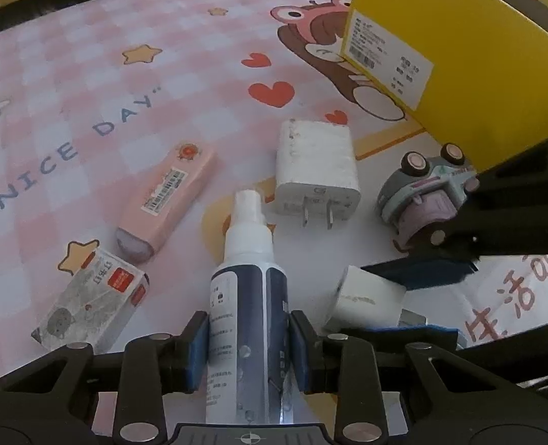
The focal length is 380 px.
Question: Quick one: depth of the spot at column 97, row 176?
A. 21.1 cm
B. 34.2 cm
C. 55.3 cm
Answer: A

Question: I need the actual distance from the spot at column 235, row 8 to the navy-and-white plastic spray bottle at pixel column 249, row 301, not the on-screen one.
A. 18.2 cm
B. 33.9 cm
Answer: B

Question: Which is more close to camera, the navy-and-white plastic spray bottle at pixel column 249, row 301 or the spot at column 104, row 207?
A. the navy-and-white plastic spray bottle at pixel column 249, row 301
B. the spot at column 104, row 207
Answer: A

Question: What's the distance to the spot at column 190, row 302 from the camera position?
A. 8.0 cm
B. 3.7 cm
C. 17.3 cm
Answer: C

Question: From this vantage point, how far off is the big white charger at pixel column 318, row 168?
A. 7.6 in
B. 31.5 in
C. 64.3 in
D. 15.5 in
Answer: A

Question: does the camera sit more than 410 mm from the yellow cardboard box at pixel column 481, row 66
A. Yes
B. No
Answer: B

